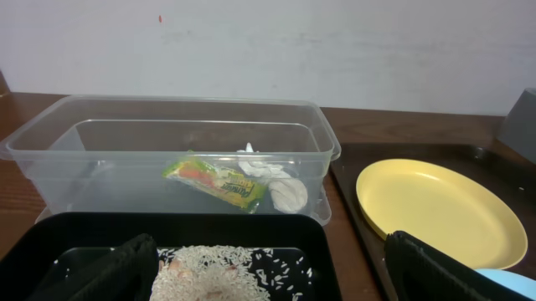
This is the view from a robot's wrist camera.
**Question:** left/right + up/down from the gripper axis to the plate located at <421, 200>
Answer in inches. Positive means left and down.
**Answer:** (-7.9, 5.7)

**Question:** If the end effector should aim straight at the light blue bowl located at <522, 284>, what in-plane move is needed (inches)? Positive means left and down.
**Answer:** (-8.0, 4.7)

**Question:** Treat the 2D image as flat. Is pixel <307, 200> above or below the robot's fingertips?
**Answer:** above

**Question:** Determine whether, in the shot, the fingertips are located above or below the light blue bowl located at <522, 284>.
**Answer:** above

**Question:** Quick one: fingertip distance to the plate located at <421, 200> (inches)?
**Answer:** 13.1

